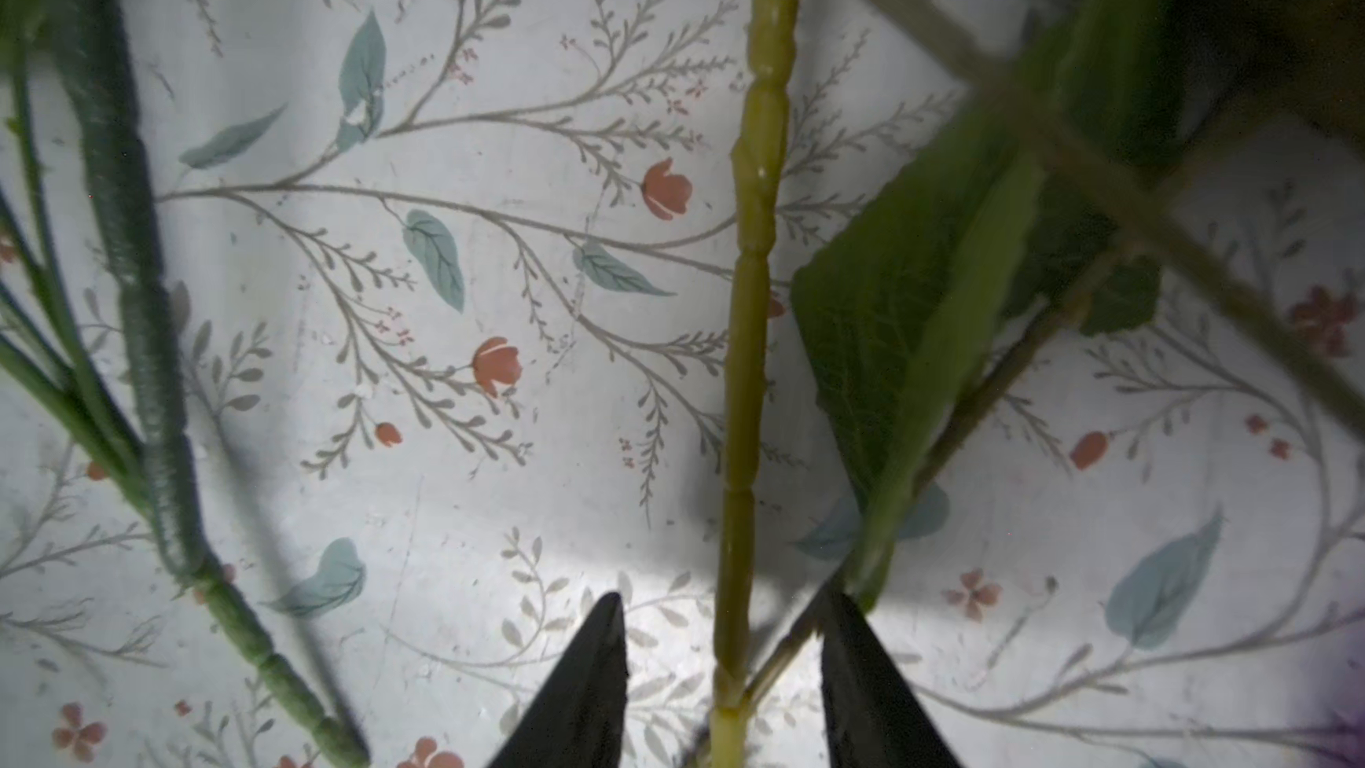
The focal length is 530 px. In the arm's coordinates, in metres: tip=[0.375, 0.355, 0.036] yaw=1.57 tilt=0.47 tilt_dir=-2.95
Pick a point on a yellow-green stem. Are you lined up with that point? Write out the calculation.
Yellow-green stem: pixel (751, 319)
Spot straight below the gripper: (727, 583)
Error right in the image ≈ 0.005 m
Error up in the image ≈ 0.051 m
Image right, in the arm's axes = (cos(yaw), sin(yaw)) = (cos(1.57), sin(1.57)) = (0.001, 1.000)
Image up, in the arm's axes = (-sin(yaw), cos(yaw)) = (-1.000, 0.001)
Move = error right * image right + error up * image up = 0.005 * (0.001, 1.000) + 0.051 * (-1.000, 0.001) = (-0.051, 0.005) m
Goal = tip + move = (0.375, 0.355) + (-0.051, 0.005) = (0.324, 0.360) m
Distance to move = sqrt((-0.051)^2 + 0.005^2) = 0.051 m
Lined up (within 0.02 m)? 0.051 >= 0.02, so no
